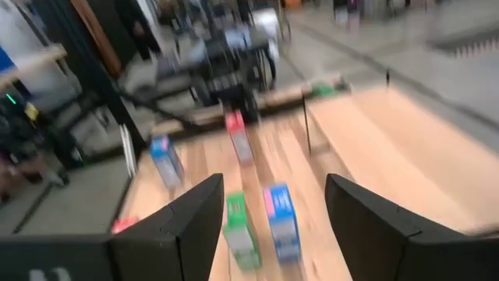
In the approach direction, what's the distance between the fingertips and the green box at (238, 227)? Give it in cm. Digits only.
21.9
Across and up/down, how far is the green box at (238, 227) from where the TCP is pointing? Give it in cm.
3.3 to the left / 20.1 down
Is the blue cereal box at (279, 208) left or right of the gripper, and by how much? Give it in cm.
3.1 to the right
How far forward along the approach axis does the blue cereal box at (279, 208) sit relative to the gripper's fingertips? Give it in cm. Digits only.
23.6
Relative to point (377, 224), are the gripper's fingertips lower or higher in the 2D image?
higher
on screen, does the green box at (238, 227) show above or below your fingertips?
below
